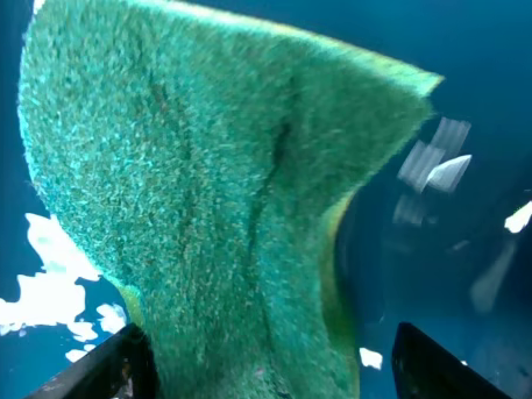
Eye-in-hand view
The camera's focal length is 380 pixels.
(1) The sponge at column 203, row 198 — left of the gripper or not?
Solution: yes
